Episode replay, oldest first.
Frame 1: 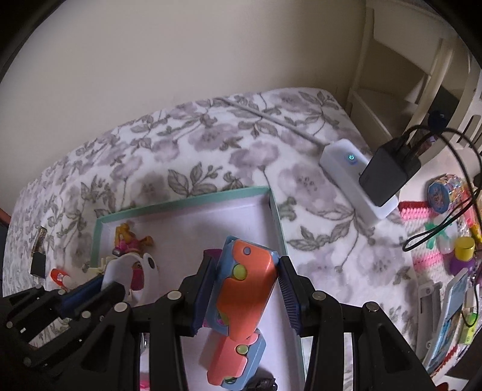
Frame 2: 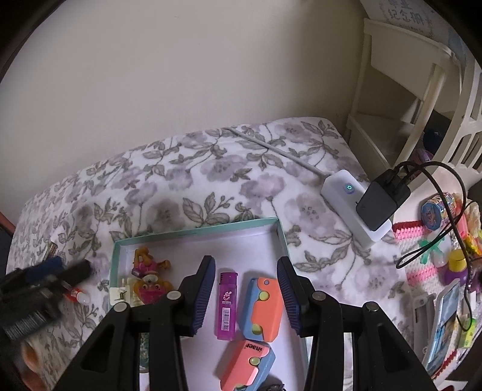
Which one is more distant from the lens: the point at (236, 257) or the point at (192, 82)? point at (192, 82)
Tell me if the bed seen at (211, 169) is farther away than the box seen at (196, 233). yes
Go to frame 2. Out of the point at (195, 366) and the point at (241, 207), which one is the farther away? point at (241, 207)
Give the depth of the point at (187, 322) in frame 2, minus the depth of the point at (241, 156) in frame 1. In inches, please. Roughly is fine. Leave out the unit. -7
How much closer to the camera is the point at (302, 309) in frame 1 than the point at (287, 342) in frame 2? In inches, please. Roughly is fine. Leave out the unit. 4
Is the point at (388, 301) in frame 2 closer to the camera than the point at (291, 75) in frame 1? yes
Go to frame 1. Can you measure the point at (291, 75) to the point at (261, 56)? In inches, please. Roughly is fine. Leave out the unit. 3
